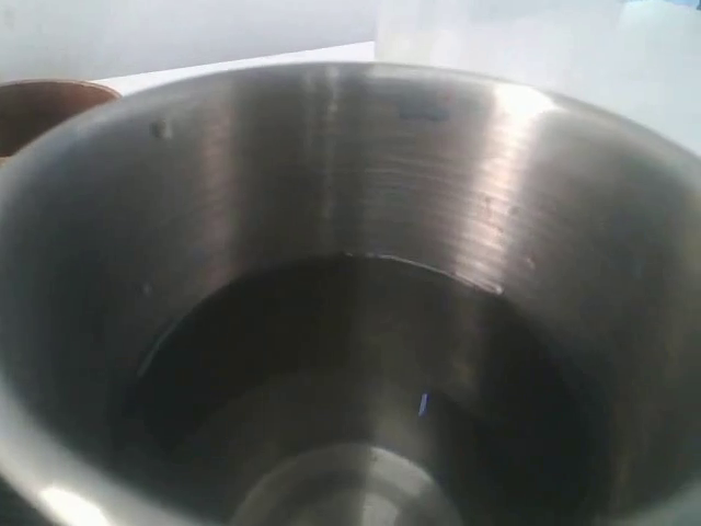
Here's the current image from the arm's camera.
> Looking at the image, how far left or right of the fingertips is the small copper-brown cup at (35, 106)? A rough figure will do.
left by 12 cm
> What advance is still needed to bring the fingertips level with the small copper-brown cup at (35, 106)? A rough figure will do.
about 10 cm
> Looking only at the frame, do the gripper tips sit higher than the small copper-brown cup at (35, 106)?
no
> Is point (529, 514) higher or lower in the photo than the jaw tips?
lower
